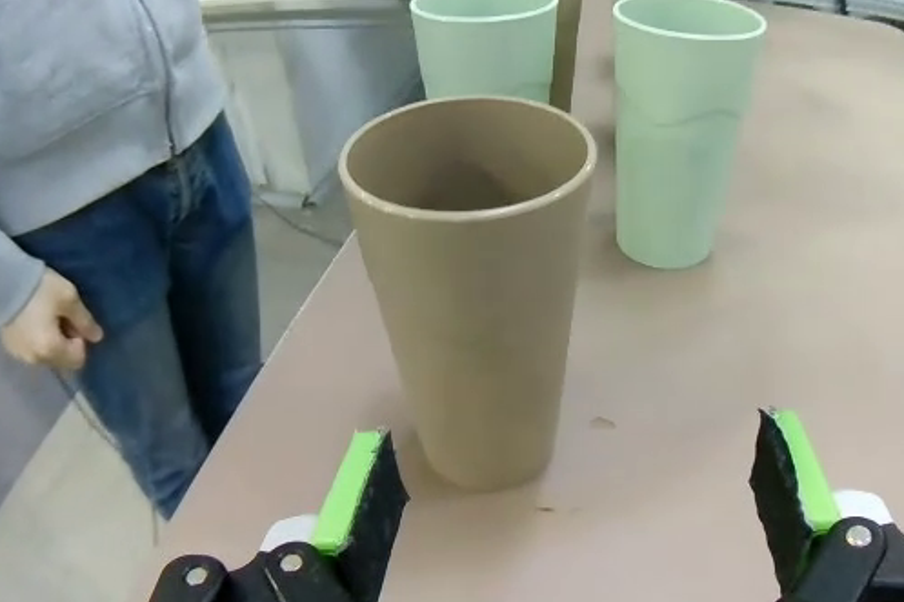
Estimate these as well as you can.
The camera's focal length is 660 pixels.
What sign is the green cup at pixel <686, 48>'s horizontal offset from centre if rightward counts as positive, negative or positive? -> positive
If a vertical line is drawn on the image halfway between the green cup at pixel <686, 48> and the tan-brown cup at pixel <464, 188>, is the green cup at pixel <686, 48> to its left or right? -> right
